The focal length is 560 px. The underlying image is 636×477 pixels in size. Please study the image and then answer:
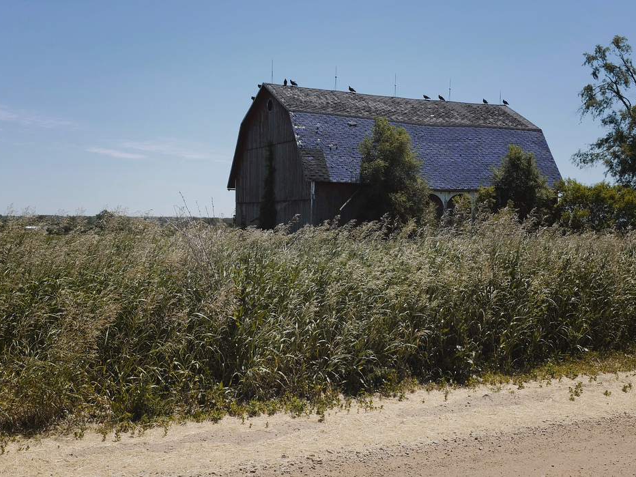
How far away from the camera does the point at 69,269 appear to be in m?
7.19

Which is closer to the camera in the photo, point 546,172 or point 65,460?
point 65,460

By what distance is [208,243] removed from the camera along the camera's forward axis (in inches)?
299

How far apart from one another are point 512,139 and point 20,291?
33.3 metres

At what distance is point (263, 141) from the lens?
103 ft

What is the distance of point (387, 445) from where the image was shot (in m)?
5.10

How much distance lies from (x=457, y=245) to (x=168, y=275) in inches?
190

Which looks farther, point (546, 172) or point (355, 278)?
point (546, 172)

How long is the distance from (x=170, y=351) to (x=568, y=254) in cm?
681

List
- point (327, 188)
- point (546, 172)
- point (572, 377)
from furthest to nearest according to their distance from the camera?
point (546, 172) → point (327, 188) → point (572, 377)

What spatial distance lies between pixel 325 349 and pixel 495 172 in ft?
84.6

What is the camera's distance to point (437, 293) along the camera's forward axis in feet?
25.7

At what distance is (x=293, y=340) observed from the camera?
6.75 metres

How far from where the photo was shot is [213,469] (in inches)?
182

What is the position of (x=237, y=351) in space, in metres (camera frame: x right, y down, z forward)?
(-0.92, 1.30, 6.48)

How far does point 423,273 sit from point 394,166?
19.8 m

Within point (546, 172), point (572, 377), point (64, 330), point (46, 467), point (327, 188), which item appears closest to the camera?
point (46, 467)

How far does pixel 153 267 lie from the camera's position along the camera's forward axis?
7.55 meters

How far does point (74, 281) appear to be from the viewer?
23.4 ft

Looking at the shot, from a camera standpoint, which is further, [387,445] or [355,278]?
[355,278]

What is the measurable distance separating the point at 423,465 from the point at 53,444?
10.8ft

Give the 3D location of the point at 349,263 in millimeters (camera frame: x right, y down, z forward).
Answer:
(456, 352, 8078)

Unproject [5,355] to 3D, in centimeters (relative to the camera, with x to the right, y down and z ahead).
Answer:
(-328, 123, 598)
